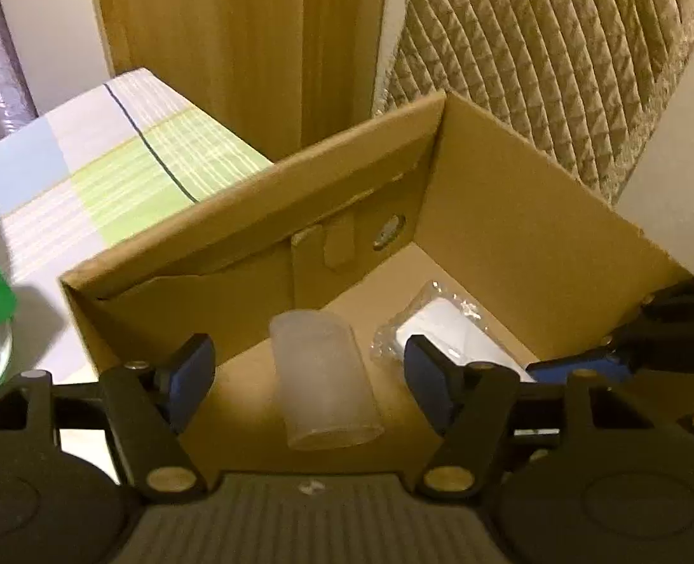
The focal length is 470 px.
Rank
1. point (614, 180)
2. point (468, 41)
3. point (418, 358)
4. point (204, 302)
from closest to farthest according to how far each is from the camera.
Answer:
1. point (418, 358)
2. point (204, 302)
3. point (614, 180)
4. point (468, 41)

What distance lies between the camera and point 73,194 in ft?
1.073

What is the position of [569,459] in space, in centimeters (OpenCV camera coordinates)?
(3.4, 2.8, 6.4)

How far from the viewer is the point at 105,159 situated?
0.351 meters

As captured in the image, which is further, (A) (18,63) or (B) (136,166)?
(A) (18,63)

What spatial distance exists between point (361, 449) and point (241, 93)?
524 mm

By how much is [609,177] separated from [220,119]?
0.525 meters

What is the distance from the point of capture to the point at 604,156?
516 mm

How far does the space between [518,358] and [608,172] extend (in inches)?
14.83

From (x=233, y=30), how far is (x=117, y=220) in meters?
0.338

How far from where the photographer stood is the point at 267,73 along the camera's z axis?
61.8cm

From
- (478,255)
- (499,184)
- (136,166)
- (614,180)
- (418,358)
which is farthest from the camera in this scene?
(614,180)

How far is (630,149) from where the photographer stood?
48.8 centimetres

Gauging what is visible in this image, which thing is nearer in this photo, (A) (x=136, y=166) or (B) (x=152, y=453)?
(B) (x=152, y=453)

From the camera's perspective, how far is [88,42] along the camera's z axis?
0.436 metres

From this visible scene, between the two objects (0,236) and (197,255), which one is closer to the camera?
(197,255)

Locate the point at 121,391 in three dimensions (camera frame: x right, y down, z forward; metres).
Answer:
(-0.043, 0.022, 0.084)

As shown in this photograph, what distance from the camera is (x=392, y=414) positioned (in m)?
0.255

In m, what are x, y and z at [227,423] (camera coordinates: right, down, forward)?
(-0.063, 0.078, 0.243)

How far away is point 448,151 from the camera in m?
0.248

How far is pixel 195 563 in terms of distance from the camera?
0.047 meters

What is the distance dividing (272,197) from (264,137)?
56.3 cm

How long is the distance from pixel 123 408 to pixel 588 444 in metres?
0.081
